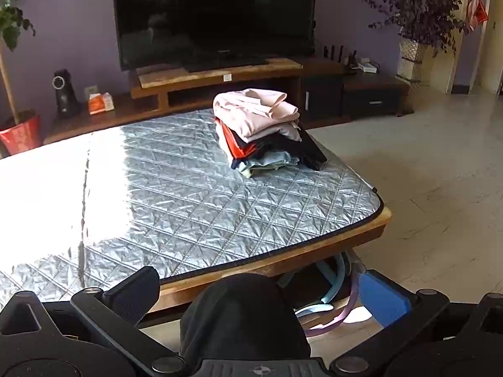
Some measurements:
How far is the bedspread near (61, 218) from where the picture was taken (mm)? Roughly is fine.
Roughly 591 millimeters from the viewpoint.

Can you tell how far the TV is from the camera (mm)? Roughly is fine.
Roughly 1281 millimeters from the viewpoint.

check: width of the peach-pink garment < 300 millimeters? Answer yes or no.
Yes

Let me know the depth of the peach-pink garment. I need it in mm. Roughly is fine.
It's roughly 655 millimeters from the lens.

